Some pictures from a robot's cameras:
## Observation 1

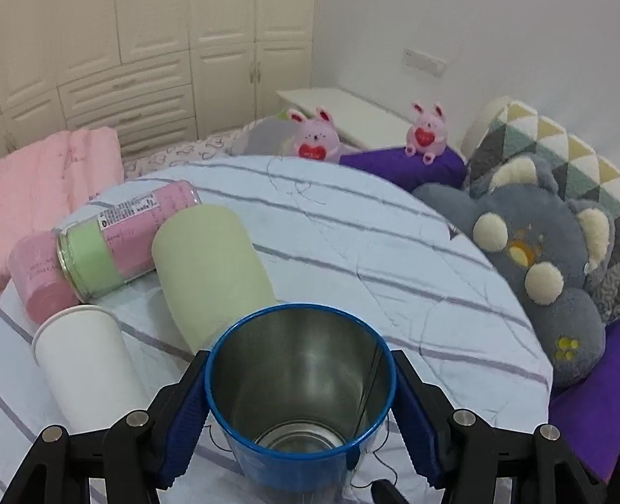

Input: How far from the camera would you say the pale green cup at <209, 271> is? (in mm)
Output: Roughly 189 mm.
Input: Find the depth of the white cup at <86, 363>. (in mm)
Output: About 138 mm from the camera.
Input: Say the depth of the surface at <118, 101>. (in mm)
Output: Depth: 1388 mm.
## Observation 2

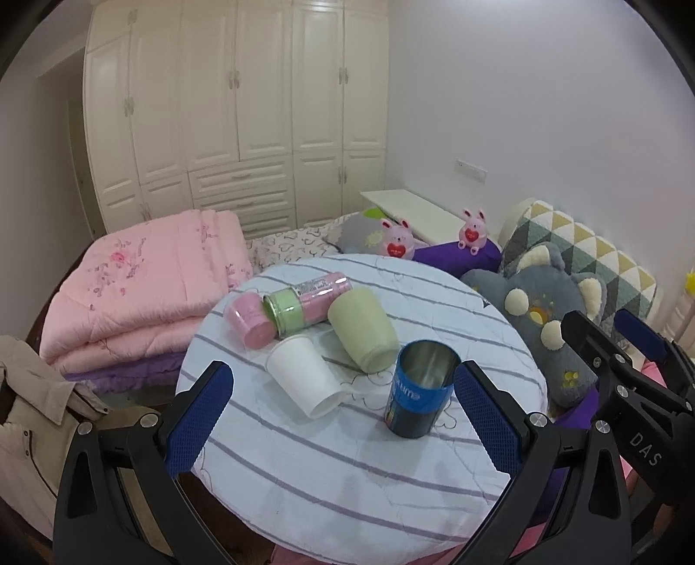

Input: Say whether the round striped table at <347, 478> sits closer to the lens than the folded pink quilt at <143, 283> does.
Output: Yes
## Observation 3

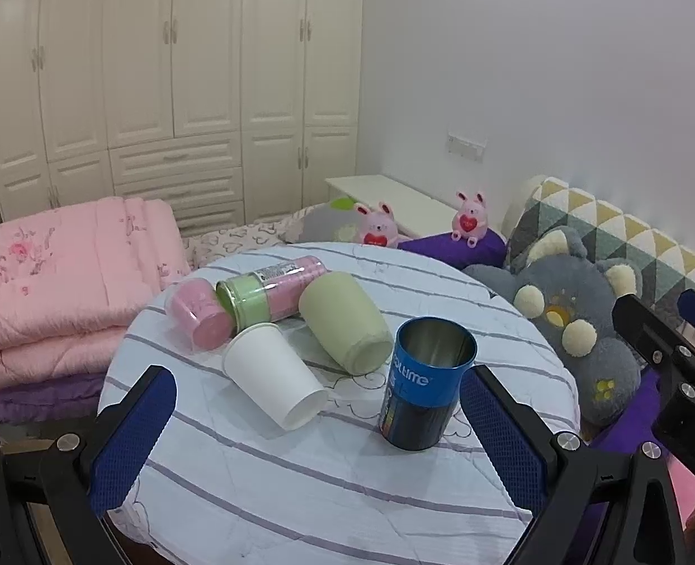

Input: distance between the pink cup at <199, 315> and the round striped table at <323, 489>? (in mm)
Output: 221 mm or so.
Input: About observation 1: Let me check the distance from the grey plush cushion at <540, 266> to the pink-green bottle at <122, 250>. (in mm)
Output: approx 742 mm
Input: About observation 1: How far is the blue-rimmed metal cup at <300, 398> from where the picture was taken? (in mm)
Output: Approximately 131 mm.
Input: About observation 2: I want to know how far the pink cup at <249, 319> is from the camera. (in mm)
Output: 363 mm, roughly.
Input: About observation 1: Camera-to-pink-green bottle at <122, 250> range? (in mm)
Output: Maybe 221 mm.
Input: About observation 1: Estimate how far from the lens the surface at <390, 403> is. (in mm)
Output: It's about 86 mm away.
